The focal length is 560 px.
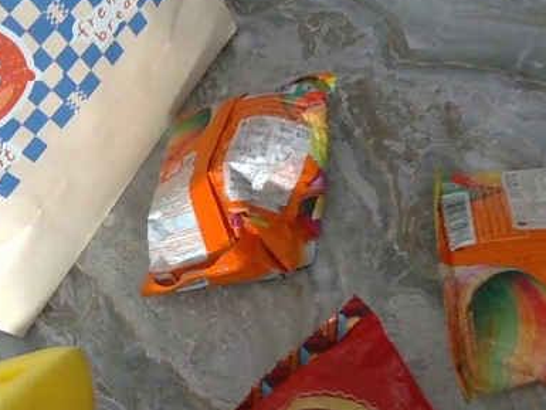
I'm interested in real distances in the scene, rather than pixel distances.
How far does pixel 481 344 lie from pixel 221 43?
0.29m

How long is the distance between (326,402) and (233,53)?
0.28 metres

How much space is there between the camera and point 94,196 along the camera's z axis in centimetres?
38.2

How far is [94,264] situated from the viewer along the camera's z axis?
1.298ft

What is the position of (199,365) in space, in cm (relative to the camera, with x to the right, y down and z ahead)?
(-4.4, 9.6, 34.6)

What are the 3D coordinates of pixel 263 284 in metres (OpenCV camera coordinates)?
(-0.006, 0.049, 0.354)

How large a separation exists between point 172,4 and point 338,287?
0.21 meters

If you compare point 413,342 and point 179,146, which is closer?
point 413,342

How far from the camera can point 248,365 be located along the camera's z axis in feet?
1.10

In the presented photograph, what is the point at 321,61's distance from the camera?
41.2 cm

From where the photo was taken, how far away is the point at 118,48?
1.098 ft

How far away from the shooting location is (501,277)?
0.28 m

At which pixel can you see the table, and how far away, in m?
(504, 61), 0.368 m

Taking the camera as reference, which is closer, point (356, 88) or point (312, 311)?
point (312, 311)

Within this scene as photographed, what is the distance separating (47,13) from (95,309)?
0.631 feet

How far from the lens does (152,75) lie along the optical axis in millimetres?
372

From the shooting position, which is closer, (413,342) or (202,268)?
(413,342)

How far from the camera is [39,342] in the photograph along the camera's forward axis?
0.38m
